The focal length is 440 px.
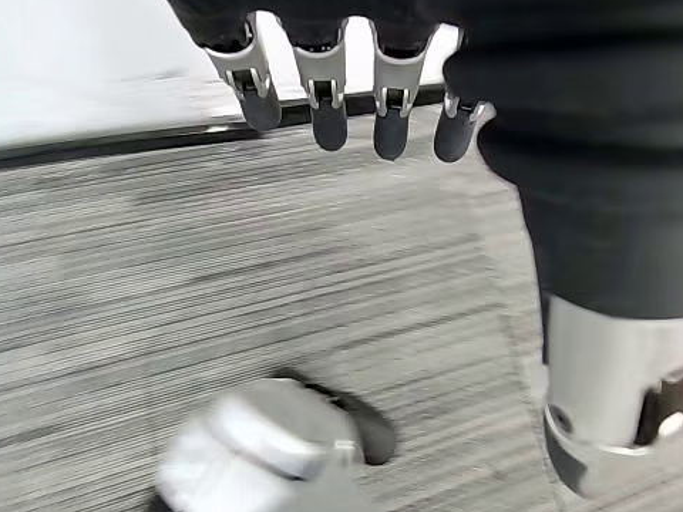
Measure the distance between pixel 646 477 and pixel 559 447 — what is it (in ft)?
2.357

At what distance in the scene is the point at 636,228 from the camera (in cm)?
5.3

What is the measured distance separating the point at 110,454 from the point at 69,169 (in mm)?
356

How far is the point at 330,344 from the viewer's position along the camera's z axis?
58.7 centimetres

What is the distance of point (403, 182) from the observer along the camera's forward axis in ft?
2.148

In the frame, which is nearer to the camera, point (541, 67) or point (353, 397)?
point (541, 67)

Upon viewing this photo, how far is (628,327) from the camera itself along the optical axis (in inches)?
2.33

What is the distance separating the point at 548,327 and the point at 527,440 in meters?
0.619

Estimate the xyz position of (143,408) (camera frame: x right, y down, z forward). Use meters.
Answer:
(-0.236, 0.183, 0.543)

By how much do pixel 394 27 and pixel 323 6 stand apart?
0.036 metres

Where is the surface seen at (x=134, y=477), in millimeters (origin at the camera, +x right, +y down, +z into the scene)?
(-238, 256, 526)

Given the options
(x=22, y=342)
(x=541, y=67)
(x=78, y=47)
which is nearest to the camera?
(x=541, y=67)

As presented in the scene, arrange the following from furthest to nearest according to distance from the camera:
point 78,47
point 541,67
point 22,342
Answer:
point 22,342, point 78,47, point 541,67

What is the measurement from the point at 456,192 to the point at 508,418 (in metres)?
0.329

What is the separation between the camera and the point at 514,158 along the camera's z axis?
60 millimetres

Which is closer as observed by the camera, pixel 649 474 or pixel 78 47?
pixel 78 47

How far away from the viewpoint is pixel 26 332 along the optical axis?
54.3cm

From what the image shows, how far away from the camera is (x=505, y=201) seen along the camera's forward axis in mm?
672

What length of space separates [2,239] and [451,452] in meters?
0.622

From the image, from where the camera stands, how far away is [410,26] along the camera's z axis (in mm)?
98

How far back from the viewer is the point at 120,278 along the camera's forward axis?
22.52 inches

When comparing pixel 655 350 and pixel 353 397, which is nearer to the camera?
pixel 655 350

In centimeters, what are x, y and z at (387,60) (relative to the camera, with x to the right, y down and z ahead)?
(1.5, -6.2, 14.0)
